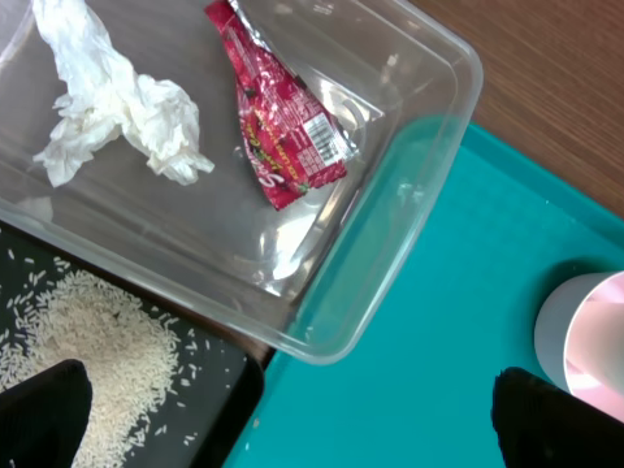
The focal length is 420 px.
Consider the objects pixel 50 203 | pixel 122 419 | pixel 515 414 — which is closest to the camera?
pixel 515 414

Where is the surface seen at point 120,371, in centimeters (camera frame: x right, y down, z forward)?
(-13.7, 9.8, 29.3)

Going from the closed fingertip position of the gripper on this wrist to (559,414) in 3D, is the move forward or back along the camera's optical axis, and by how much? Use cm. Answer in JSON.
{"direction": "back", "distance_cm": 2.0}

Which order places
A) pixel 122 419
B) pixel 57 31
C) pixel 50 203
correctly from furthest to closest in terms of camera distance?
pixel 122 419 > pixel 50 203 > pixel 57 31

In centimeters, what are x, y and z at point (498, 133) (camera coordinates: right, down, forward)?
(14.9, -8.1, 34.5)

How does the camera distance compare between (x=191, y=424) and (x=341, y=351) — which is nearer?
(x=341, y=351)

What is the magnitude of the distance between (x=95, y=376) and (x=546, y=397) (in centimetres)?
29.6

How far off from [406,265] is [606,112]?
21.8cm

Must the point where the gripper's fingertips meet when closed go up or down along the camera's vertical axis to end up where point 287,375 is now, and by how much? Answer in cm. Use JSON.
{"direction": "down", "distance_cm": 7.2}

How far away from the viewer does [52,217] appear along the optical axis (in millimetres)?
270

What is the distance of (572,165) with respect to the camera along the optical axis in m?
0.36

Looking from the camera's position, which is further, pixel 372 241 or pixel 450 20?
pixel 450 20

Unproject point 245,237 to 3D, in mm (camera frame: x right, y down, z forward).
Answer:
(-49, 2, 308)

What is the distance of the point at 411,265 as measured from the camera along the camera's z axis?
0.33m

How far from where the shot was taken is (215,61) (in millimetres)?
296

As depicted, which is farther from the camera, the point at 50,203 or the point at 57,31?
the point at 50,203

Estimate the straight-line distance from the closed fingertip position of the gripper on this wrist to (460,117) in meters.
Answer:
0.18

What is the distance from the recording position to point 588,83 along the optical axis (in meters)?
0.36

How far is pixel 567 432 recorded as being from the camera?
73 mm

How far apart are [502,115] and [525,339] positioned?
185mm

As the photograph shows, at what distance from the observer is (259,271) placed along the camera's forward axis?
12.26 inches

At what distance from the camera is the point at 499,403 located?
9.6 cm

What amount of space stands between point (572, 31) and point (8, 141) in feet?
1.44

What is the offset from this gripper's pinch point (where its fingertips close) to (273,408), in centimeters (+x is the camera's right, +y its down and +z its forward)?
(-2.4, 9.8, 22.2)

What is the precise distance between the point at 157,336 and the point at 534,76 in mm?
358

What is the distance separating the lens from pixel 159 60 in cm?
28.8

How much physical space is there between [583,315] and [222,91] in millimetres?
320
